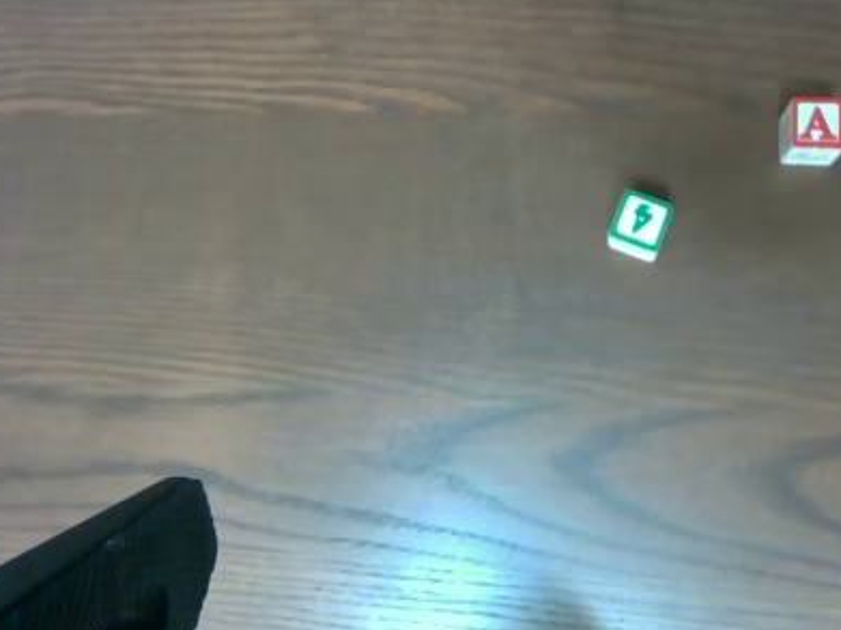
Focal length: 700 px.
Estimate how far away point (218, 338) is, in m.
0.442
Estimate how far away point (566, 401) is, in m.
0.411
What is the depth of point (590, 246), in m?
0.424
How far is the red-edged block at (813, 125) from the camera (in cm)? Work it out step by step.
True size ≈ 3.7 cm
Edges: (813, 97), (813, 164)
Size in the image = 164 - 97 = 67 px
Depth = focal length * true size / size in the image = 700 * 3.7 / 67 = 38.7 cm
